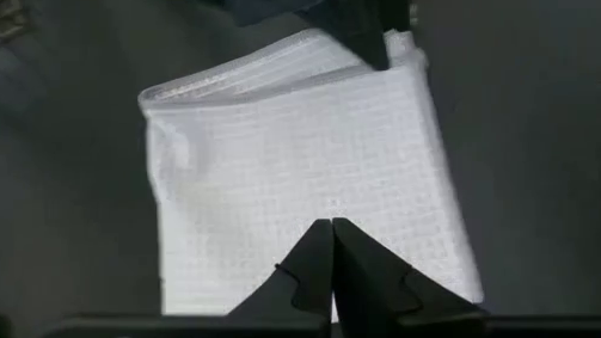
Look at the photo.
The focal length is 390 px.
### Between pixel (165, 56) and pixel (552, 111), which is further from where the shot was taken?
pixel (165, 56)

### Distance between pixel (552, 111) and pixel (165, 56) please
297mm

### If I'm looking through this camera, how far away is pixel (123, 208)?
296mm

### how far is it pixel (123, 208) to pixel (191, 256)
71mm

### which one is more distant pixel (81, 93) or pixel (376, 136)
pixel (81, 93)

